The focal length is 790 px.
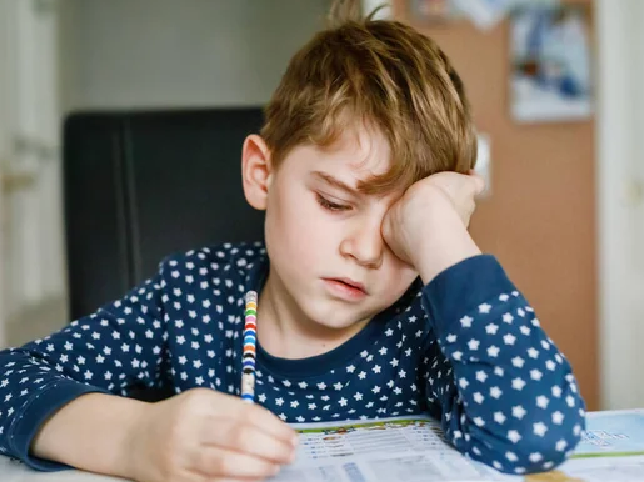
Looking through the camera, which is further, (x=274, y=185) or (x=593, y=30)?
(x=593, y=30)

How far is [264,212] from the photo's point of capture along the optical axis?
1.18 m

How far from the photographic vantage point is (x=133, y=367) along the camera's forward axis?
36.5 inches

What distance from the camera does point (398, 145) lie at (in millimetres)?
784

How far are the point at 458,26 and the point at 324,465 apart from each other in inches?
80.6

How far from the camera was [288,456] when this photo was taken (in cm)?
57

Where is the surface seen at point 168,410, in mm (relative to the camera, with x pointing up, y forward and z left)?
(-131, 611, 119)

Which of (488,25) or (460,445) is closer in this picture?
(460,445)

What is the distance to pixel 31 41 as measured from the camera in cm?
310

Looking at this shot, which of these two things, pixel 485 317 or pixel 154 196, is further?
pixel 154 196

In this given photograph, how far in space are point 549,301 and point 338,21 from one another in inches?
68.1

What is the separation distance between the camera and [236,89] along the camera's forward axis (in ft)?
12.4

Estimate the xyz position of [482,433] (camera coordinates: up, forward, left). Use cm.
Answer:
(-16, 65, -13)

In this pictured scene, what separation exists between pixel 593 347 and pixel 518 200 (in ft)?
1.77

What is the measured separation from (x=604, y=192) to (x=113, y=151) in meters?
1.80

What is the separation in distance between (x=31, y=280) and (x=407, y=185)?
263cm

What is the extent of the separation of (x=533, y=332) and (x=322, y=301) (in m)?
0.23

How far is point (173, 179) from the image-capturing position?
3.82ft

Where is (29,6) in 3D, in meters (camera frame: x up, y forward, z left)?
(0.90, 3.04, 1.13)

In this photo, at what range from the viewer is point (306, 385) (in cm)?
88

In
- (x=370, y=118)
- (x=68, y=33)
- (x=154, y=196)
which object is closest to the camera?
(x=370, y=118)

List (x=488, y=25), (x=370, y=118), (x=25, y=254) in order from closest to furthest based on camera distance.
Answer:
(x=370, y=118)
(x=488, y=25)
(x=25, y=254)

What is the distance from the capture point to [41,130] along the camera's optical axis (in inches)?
128
